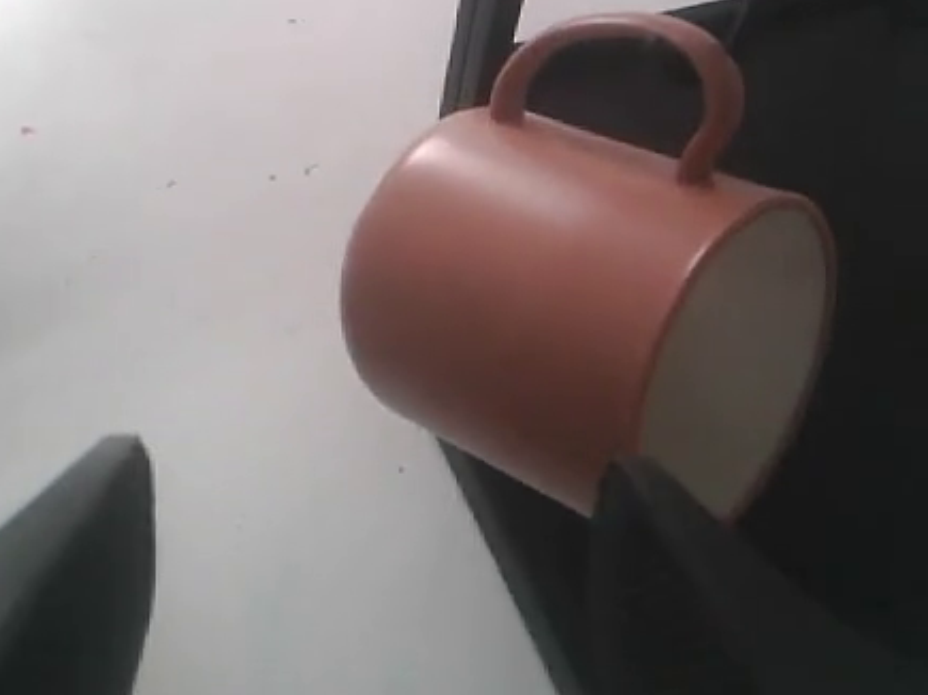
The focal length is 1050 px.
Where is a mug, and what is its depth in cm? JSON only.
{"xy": [553, 314], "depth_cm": 21.8}
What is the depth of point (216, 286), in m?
0.509
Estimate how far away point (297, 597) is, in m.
0.417
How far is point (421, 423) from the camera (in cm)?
26.0
